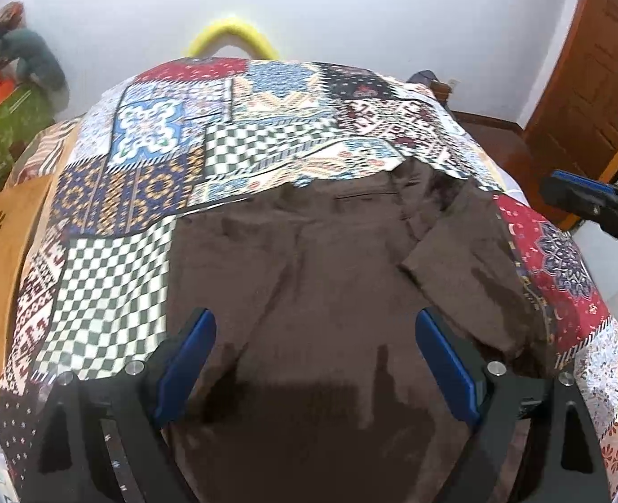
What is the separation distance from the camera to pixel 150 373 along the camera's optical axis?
68mm

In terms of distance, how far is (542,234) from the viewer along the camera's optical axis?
24.1 cm

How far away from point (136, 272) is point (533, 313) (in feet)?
1.28

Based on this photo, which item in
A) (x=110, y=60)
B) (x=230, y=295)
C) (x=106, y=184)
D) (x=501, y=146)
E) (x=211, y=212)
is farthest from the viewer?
(x=501, y=146)

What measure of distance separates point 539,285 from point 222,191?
0.37 metres

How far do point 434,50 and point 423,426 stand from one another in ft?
5.40

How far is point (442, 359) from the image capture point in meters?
0.08

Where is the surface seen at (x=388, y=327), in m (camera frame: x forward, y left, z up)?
(0.180, -0.054, -0.052)

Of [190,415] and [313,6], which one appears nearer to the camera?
[190,415]

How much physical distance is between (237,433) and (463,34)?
180.0cm

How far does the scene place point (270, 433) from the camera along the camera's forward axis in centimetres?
14.3

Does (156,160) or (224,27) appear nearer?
(156,160)

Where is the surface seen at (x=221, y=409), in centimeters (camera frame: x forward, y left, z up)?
(14.9, 5.6, -10.1)

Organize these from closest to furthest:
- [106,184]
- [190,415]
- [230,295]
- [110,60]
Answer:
[190,415] → [230,295] → [106,184] → [110,60]

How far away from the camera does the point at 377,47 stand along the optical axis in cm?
106.9

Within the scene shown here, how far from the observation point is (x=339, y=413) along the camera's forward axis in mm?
151

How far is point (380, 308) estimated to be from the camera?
7.41 inches

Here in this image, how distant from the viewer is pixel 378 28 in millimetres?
971

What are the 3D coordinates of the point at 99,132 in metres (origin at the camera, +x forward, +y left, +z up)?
(0.346, 0.371, 0.200)

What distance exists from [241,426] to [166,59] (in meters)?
1.36

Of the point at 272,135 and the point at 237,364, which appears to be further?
the point at 272,135

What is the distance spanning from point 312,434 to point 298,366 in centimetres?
4.6

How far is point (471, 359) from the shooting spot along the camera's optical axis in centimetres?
7.3
